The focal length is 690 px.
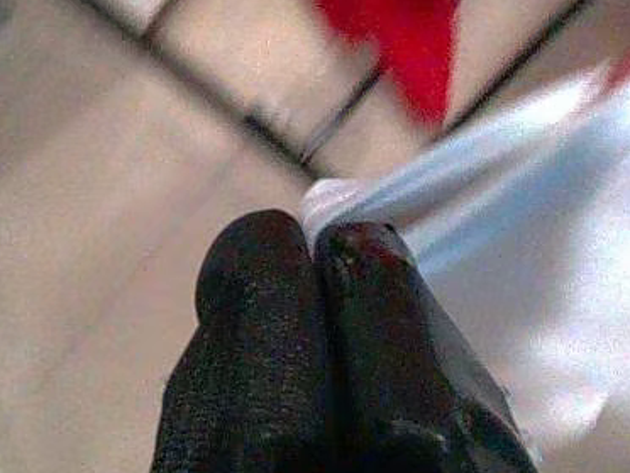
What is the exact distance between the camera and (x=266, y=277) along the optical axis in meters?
0.08

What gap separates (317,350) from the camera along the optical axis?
6.8 cm

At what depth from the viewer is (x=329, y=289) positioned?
76 mm

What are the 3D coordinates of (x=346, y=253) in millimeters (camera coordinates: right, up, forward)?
(3, -2, 78)

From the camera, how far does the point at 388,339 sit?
6.7cm

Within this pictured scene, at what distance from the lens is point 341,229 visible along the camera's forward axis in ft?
0.28

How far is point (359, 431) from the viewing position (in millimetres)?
62

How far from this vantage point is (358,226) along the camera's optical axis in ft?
0.29

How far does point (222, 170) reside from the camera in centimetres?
97.0

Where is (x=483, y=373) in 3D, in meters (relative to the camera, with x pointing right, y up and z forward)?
(0.017, -0.014, 0.072)

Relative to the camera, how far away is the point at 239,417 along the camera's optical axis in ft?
0.20
